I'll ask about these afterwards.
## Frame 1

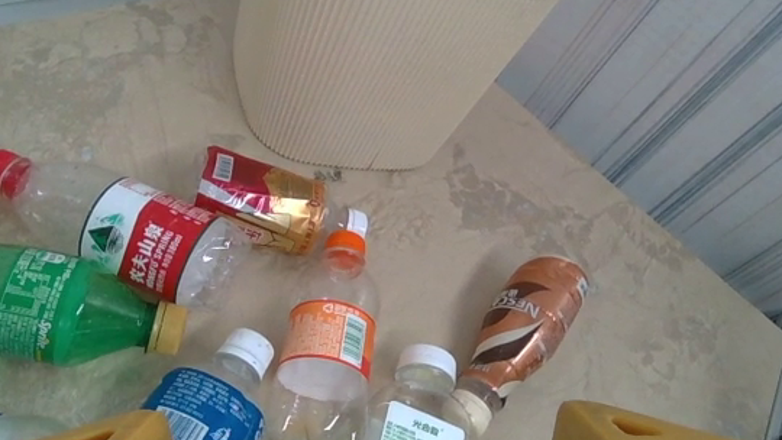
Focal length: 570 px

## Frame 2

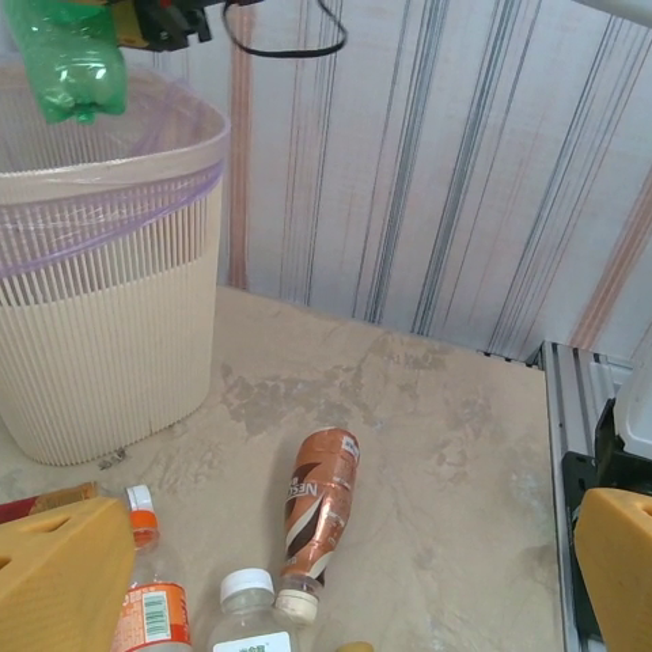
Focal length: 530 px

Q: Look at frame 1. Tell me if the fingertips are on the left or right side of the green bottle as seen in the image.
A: right
